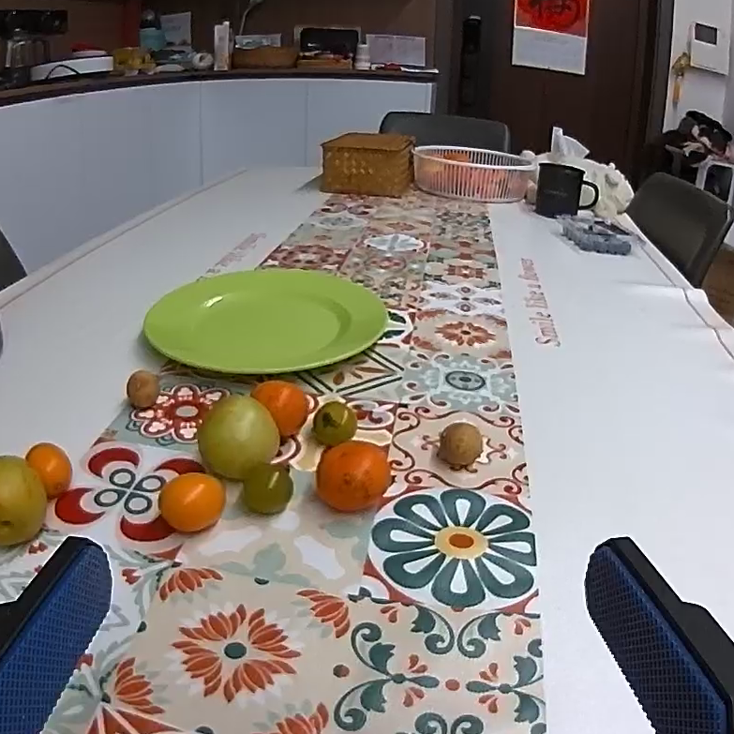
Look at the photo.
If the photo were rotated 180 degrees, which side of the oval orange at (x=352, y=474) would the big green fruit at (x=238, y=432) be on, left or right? Right.
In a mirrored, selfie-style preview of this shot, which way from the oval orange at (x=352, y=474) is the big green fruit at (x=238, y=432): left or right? Right.
